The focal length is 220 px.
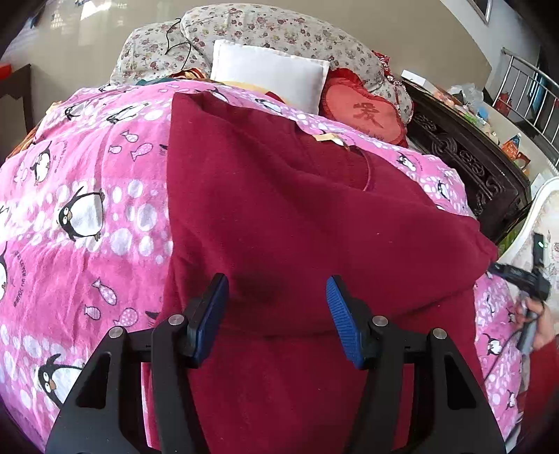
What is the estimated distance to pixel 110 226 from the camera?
5.16 inches

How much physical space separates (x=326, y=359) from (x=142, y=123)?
25.5 centimetres

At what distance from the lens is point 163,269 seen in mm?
139

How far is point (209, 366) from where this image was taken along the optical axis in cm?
10.4

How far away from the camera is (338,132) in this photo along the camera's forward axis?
1.122 feet

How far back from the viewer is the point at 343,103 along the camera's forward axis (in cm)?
66.2

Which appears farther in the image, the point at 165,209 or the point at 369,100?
the point at 369,100

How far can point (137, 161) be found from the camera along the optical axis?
14.2 cm

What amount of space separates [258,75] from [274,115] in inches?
18.33

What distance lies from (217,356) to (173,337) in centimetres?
5.9

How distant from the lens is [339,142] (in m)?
0.239

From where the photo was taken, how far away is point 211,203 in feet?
0.433

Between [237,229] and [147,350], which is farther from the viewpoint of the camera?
[237,229]

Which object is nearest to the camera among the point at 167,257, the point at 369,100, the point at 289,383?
the point at 289,383

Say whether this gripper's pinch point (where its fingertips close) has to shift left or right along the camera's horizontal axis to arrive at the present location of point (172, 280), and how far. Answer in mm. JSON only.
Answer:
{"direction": "left", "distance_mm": 65}

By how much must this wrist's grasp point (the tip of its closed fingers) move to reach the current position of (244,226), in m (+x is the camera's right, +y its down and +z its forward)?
(-0.020, -0.036, 0.005)

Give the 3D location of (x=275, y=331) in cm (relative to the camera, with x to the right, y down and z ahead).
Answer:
(0.0, 6.7, 13.0)

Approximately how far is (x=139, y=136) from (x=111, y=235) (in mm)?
90

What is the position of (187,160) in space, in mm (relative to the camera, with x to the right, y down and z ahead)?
(-63, -48, 136)

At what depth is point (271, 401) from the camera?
0.102 meters

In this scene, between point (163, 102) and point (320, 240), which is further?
point (163, 102)

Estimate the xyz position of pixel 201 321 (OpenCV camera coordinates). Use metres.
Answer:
(-0.029, 0.036, 0.075)

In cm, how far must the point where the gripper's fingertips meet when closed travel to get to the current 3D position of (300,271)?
2.0

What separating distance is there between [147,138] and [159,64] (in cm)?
66.2

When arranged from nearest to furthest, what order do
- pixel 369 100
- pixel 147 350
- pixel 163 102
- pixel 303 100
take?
pixel 147 350 < pixel 163 102 < pixel 303 100 < pixel 369 100

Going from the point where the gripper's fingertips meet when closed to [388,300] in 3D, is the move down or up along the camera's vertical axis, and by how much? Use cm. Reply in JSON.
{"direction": "down", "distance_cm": 2.5}

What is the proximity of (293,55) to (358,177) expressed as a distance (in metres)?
0.694
